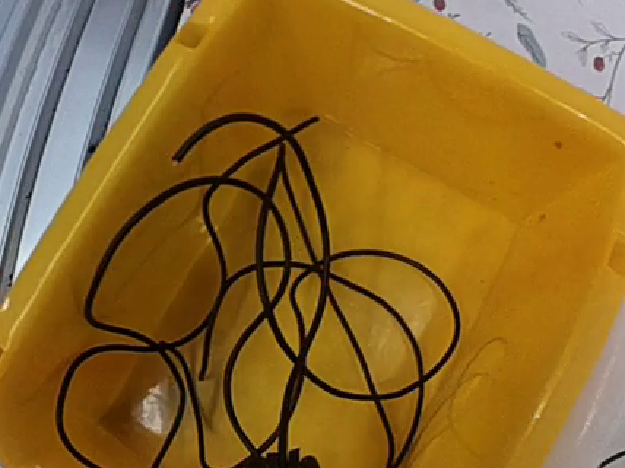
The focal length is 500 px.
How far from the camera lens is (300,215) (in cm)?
17.4

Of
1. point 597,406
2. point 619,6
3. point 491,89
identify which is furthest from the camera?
point 619,6

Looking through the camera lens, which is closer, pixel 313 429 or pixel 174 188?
pixel 174 188

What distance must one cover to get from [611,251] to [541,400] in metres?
0.036

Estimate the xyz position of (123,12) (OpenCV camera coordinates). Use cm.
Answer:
(-8.6, -10.2, 20.1)

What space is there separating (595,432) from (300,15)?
0.122 metres

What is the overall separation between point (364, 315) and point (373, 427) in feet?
0.129

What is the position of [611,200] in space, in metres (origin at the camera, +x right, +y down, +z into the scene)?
(0.071, -0.007, 0.104)

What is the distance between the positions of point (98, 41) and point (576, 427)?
0.226 metres

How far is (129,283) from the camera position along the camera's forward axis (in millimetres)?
131

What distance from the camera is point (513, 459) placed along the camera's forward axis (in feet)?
0.295

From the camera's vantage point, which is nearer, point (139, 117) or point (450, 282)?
point (139, 117)

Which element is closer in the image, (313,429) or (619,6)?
(313,429)

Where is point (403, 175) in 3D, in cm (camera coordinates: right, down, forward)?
(3.3, -2.1, 17.8)

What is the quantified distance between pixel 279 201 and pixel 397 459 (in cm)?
9.9

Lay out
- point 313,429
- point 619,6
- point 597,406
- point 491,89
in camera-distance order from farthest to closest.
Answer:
point 619,6, point 313,429, point 491,89, point 597,406

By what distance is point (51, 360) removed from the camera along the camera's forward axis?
111 mm

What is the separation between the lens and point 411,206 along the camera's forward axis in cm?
17.6

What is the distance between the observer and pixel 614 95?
0.615 ft

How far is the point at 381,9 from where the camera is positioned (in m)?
0.110

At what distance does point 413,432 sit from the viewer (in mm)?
158

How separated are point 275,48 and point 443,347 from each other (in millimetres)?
112

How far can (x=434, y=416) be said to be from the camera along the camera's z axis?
151 mm
